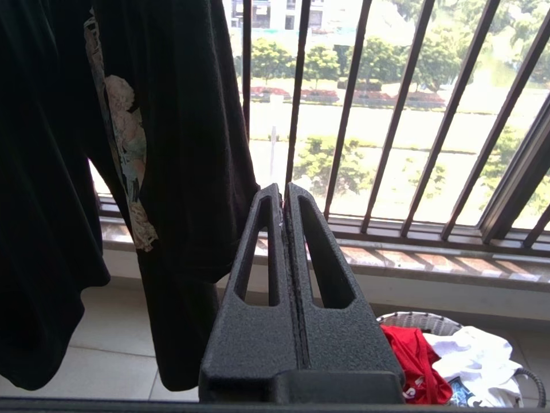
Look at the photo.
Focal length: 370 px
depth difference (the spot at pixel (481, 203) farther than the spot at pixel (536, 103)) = 9.0 inches
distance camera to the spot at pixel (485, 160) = 39.9 inches
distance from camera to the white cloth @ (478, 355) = 34.5 inches
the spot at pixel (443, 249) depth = 47.2 inches
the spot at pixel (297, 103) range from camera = 36.8 inches
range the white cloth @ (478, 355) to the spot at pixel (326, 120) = 26.0 inches
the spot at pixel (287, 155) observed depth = 40.6 inches
